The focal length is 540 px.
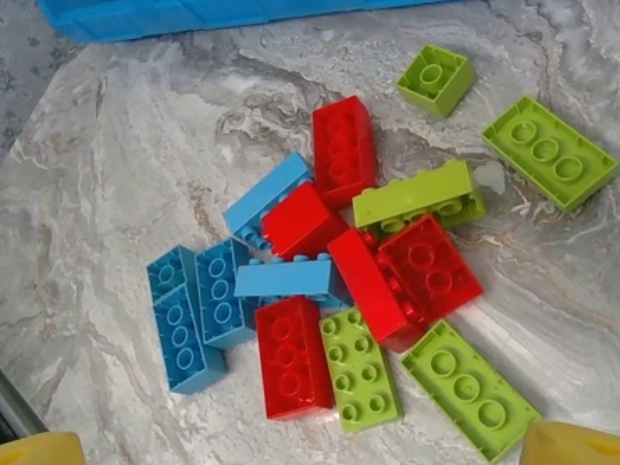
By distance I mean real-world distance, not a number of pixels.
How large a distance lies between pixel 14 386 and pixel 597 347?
44.0 centimetres

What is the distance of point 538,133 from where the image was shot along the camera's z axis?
28.7cm

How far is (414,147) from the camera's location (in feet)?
1.09

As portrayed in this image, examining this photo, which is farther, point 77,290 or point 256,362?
point 77,290

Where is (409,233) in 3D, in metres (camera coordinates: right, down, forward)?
(0.051, 0.001, 0.281)

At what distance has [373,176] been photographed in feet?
1.07

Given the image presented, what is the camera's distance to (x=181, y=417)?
1.139 feet

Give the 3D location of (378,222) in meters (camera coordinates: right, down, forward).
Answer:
(0.037, -0.005, 0.296)

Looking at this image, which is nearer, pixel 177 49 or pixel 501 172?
pixel 501 172

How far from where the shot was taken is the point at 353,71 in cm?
38.1

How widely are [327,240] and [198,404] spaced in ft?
0.45

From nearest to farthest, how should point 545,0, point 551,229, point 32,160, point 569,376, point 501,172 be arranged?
1. point 569,376
2. point 551,229
3. point 501,172
4. point 545,0
5. point 32,160

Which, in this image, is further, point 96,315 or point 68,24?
point 68,24

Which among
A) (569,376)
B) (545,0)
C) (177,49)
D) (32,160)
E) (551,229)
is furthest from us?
(32,160)

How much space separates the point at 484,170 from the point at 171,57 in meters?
0.33

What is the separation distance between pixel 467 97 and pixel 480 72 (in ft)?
0.06

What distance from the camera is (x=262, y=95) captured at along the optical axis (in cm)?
42.1

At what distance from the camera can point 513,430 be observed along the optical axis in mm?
241

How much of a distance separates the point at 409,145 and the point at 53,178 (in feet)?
1.23

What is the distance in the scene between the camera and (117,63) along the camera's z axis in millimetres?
551

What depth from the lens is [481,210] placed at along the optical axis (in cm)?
28.9

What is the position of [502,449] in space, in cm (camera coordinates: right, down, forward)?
(8.5, 9.6, 23.9)

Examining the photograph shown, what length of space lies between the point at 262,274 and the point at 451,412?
0.419 feet
